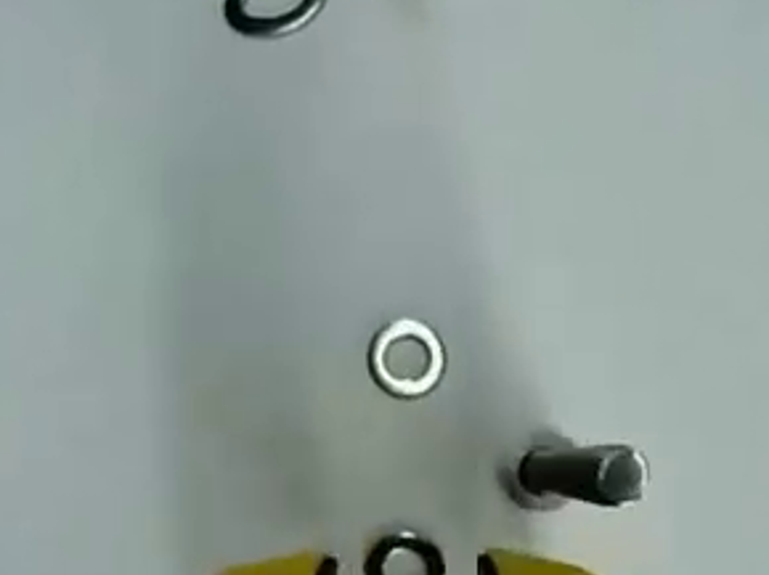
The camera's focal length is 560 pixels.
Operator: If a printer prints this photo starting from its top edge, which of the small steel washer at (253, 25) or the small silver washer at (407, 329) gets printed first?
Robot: the small steel washer
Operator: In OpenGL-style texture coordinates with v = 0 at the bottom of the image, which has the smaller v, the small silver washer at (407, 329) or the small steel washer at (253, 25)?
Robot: the small silver washer
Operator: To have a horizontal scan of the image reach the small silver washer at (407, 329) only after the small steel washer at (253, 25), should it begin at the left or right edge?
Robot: left
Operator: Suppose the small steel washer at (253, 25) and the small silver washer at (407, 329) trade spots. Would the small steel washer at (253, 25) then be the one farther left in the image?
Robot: no
